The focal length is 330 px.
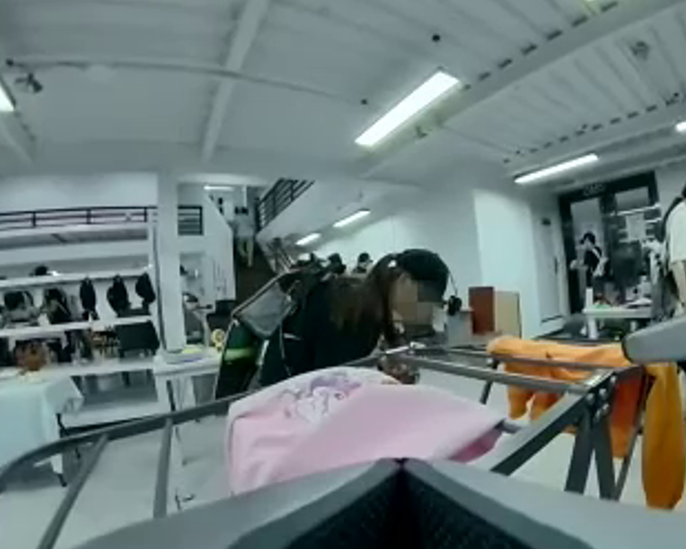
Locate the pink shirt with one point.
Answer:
(354, 414)

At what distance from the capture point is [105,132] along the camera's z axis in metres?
3.030

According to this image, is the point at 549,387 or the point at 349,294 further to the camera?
the point at 349,294

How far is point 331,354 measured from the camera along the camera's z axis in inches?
43.34

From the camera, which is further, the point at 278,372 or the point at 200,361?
the point at 200,361

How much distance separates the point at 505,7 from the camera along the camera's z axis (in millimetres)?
1775

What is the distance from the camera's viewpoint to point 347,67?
2528 millimetres

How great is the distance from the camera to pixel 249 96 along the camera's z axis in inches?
112.13

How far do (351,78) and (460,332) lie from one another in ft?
10.645

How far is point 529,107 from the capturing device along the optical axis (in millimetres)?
3013

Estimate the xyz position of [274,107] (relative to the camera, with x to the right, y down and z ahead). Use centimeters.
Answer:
(-68.4, -159.2, 307.2)

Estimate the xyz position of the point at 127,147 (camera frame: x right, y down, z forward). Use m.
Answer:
(-2.370, -1.386, 3.340)

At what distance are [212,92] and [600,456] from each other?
133.01 inches

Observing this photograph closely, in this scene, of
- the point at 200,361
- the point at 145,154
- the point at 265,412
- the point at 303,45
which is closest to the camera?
the point at 265,412

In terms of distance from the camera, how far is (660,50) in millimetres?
1764

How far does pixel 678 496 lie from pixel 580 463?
1.338 ft

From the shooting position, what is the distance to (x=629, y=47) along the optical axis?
186.5cm

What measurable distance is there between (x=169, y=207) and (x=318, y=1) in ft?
8.508
